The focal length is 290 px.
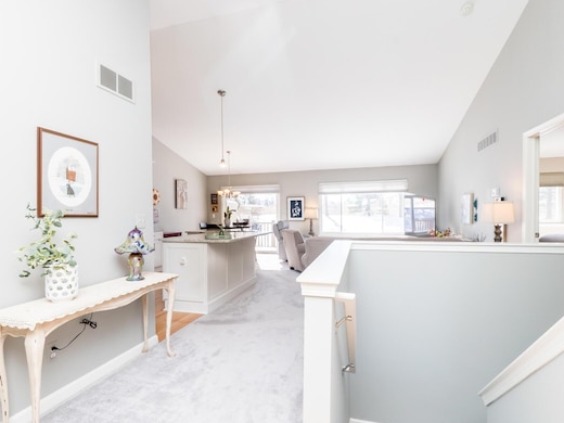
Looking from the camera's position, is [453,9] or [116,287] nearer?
[116,287]

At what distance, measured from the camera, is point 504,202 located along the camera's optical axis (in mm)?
3463

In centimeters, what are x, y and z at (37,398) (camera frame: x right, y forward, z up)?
(-126, 146, -96)

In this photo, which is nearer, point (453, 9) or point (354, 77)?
point (453, 9)

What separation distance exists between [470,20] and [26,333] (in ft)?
16.4

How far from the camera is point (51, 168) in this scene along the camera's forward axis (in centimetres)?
185

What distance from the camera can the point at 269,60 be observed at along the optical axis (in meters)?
4.23

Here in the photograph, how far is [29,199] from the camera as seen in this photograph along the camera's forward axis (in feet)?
5.70

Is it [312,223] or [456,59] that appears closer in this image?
[456,59]

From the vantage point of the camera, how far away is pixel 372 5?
3.40 m

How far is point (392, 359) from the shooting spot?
251cm

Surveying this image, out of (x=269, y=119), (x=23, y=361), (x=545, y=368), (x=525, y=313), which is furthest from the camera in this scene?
(x=269, y=119)

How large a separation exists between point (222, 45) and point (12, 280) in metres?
3.58

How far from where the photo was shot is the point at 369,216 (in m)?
8.34

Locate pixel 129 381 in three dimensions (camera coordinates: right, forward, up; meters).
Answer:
(-1.12, 2.10, -1.25)

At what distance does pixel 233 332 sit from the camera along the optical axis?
3011 mm

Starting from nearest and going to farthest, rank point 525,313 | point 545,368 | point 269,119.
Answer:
point 545,368, point 525,313, point 269,119

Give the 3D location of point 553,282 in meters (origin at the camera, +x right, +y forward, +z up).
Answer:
(2.04, 2.23, -0.54)

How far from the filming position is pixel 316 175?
8.48 m

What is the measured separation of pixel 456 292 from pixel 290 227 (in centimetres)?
634

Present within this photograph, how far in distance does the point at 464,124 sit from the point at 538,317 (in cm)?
421

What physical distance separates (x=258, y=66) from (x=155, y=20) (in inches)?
57.6

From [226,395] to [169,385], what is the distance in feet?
1.43
